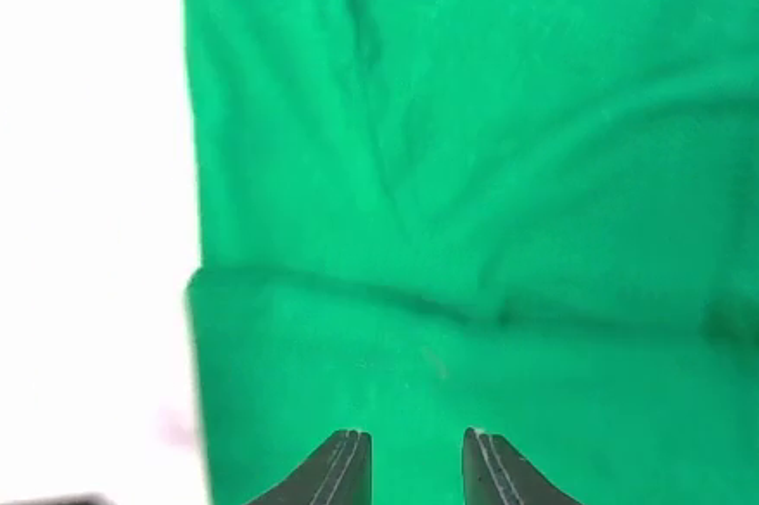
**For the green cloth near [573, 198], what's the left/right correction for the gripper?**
Right 5.4 cm.

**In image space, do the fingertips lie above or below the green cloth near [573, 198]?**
Below.

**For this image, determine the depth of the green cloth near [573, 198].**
22.6 cm.

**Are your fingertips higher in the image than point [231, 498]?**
Yes.

